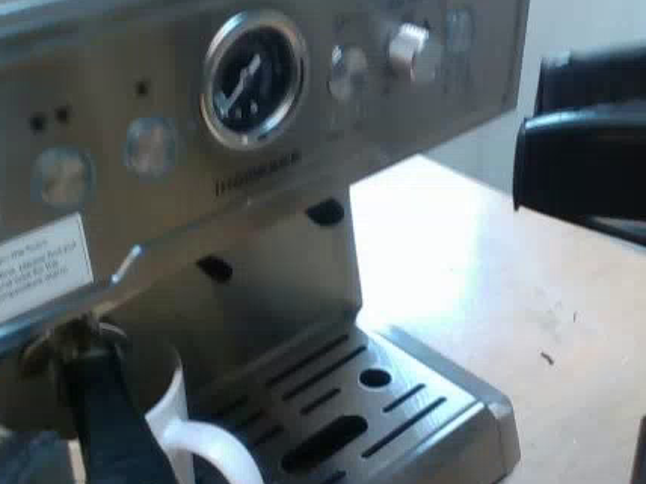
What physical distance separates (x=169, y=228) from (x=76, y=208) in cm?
3.7

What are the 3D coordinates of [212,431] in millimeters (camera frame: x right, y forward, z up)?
(-45, 369, -77)

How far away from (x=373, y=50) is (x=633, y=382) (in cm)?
36.2

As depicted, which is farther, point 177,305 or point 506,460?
point 506,460

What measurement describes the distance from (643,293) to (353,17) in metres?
0.447

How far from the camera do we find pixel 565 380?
1.982 ft

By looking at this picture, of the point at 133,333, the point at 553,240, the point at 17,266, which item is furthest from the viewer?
the point at 553,240

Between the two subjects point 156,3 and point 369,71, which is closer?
point 156,3

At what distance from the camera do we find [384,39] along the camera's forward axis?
34.0 cm

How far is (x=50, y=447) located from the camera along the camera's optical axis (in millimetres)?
107

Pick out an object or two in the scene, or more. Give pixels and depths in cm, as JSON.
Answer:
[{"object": "espresso machine", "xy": [139, 82], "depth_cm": 27.3}, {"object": "mug", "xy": [175, 428], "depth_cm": 37.0}]

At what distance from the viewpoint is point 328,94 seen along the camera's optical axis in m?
0.331

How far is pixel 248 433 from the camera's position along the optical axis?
0.482m

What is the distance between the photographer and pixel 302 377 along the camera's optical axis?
520 mm

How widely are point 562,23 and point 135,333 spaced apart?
121.7 centimetres

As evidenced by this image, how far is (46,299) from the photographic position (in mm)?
279

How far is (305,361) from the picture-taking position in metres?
0.532

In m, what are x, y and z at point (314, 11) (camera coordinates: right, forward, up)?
(-0.003, 0.311, 0.077)
